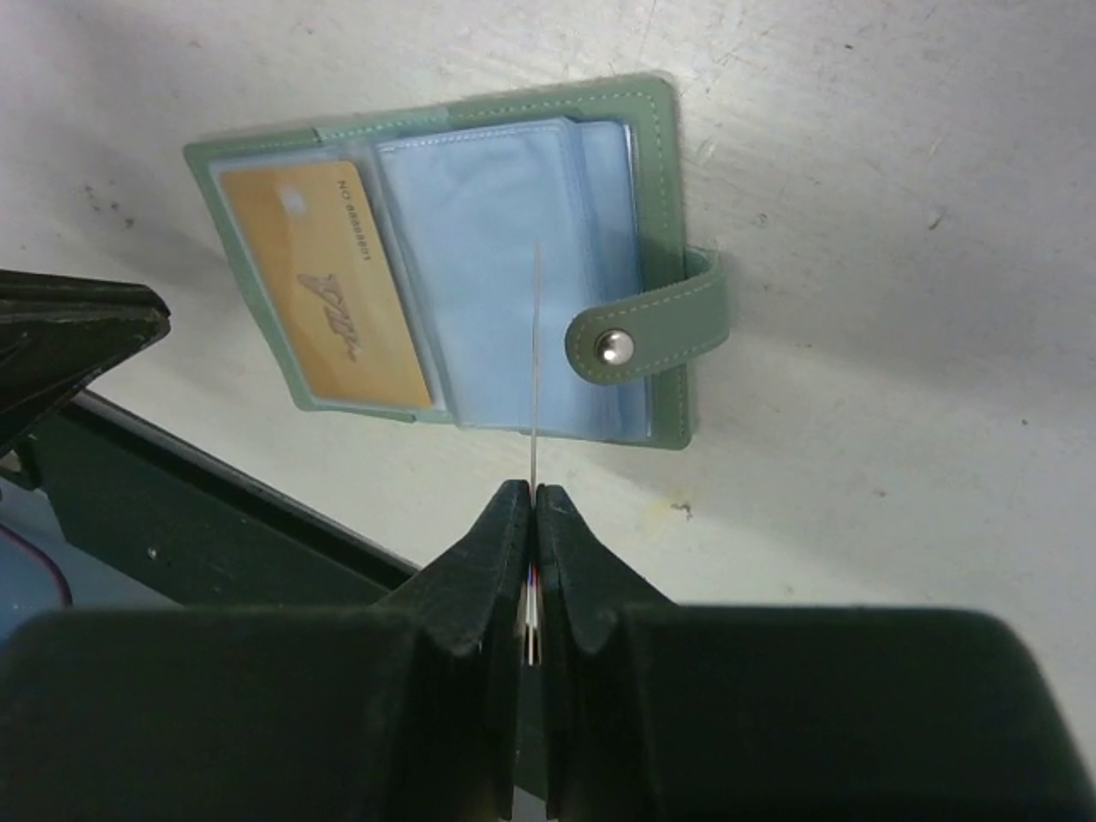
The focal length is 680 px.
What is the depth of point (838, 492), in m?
0.200
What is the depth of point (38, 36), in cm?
21.7
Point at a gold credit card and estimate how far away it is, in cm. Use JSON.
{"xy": [305, 223], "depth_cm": 20.8}
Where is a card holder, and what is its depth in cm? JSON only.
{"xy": [565, 172], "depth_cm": 17.3}
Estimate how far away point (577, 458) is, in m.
0.232
